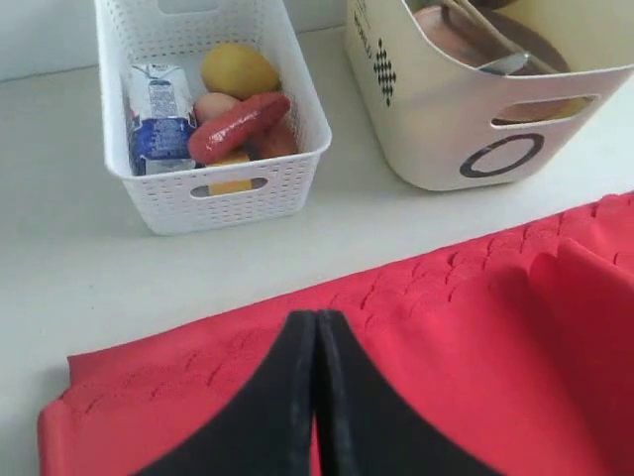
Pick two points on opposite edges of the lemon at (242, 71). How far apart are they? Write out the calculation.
Physical size ≈ 6.5 cm
Edge pixels: (201, 71), (277, 71)
Apparent size = 277 − 201 = 76 px
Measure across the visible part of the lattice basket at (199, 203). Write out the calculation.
Physical size ≈ 14.6 cm
Edge pixels: (102, 119), (321, 105)
Apparent size = √((321 − 102)² + (119 − 105)²) = 219 px
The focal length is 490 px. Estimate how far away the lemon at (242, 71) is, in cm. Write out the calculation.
Distance = focal length × physical size / apparent size = 490 × 6.5 / 76 = 41.9 cm
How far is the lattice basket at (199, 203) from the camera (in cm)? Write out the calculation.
Distance = focal length × physical size / apparent size = 490 × 14.6 / 219 = 32.7 cm
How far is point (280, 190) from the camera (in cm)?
36.1
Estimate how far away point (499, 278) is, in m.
0.39
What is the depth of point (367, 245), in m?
0.40
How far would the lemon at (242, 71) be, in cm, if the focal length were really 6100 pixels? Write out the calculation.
Distance = focal length × physical size / apparent size = 6100 × 6.5 / 76 = 521.7 cm
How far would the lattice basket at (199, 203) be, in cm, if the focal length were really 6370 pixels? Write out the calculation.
Distance = focal length × physical size / apparent size = 6370 × 14.6 / 219 = 424.7 cm
